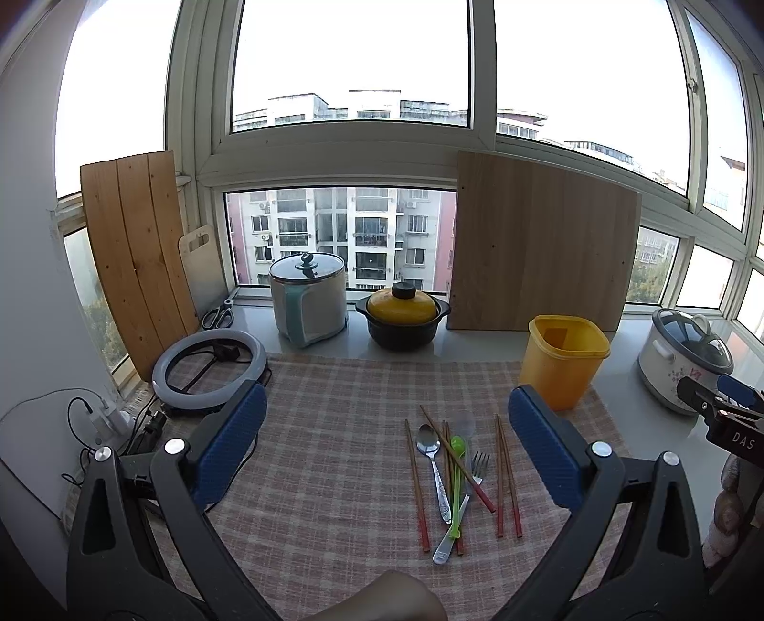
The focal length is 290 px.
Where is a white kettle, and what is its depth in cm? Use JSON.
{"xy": [309, 281], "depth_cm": 55.7}
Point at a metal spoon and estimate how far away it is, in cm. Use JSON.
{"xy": [428, 443], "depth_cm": 39.9}
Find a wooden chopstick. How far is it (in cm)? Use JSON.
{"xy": [505, 451], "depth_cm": 37.4}
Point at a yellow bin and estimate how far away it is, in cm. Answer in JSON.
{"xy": [568, 354], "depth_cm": 37.0}
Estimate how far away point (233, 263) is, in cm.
78.4
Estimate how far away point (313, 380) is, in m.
0.518
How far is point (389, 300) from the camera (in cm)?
59.9
